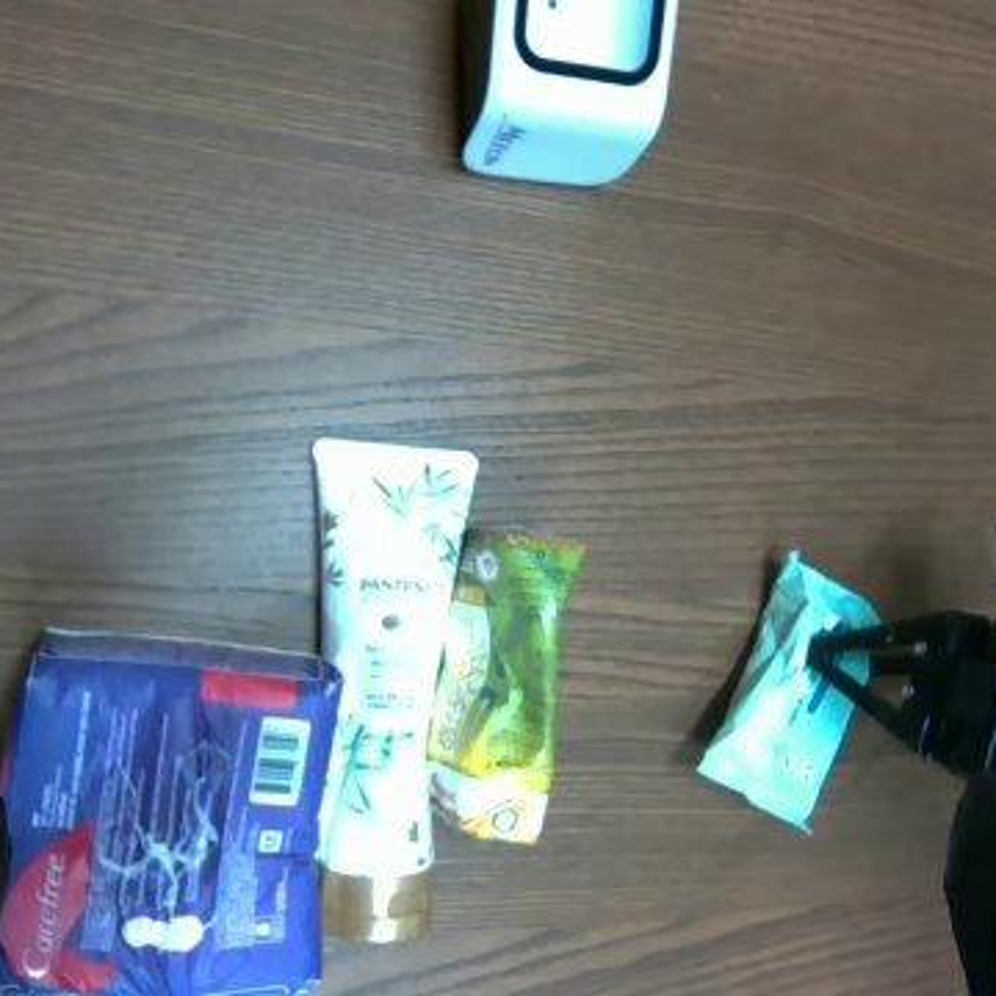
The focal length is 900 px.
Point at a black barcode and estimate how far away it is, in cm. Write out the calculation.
Pixel: (283, 742)
Edges: (273, 804), (287, 719)
Size in pixels = sqrt((287 - 273)^2 + (804 - 719)^2) = 86 px
Physical size ≈ 3.3 cm
Distance from the camera = focal length * physical size / size in pixels = 900 * 3.3 / 86 = 34.5 cm
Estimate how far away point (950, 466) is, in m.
0.534
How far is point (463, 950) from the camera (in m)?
0.423
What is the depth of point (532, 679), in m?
0.385
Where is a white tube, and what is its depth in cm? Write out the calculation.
Pixel: (394, 488)
Edges: (395, 446), (395, 939)
Size in pixels = 939 - 446 = 493 px
Physical size ≈ 21.3 cm
Distance from the camera = focal length * physical size / size in pixels = 900 * 21.3 / 493 = 38.9 cm
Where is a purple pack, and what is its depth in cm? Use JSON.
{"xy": [167, 759], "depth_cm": 33.5}
